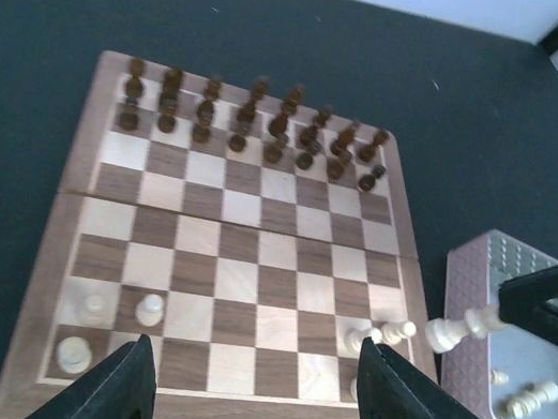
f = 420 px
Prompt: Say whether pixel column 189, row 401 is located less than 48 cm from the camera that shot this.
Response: Yes

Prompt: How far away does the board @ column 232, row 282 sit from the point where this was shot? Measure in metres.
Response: 0.290 m

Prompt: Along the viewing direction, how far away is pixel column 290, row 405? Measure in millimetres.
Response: 265 mm

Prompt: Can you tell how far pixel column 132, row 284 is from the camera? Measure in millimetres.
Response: 262 mm

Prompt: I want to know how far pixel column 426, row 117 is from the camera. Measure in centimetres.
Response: 51.9 cm

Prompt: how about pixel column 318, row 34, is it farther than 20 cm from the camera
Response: Yes

